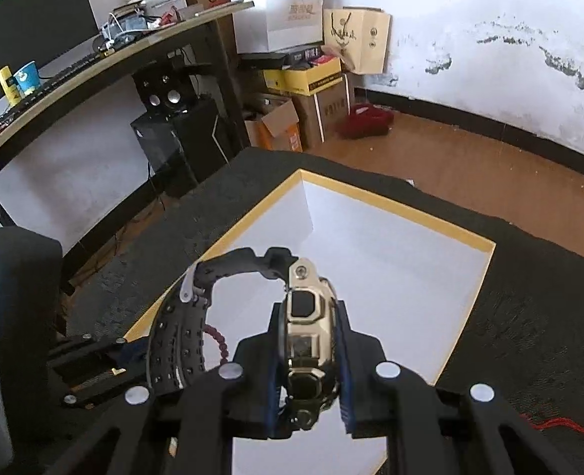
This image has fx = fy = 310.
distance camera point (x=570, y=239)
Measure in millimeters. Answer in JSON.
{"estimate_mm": 780}
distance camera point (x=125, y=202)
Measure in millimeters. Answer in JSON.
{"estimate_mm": 1270}
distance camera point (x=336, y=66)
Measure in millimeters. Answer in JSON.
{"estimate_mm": 1173}
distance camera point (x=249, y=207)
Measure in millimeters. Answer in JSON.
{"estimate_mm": 503}
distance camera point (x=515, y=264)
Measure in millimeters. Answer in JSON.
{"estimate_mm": 328}
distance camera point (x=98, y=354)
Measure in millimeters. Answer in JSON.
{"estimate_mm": 156}
